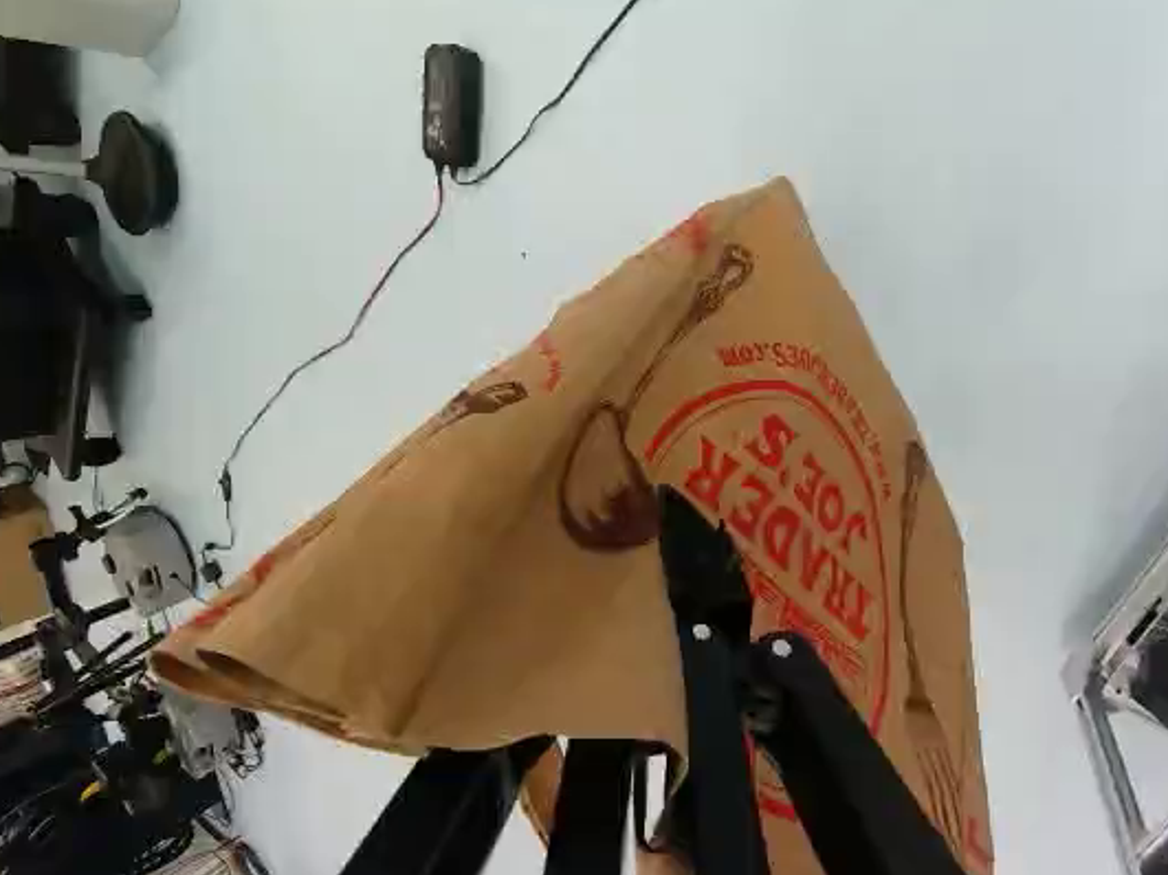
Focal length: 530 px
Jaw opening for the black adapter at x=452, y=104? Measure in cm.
9.4 centimetres
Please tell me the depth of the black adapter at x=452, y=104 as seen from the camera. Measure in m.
0.861 metres
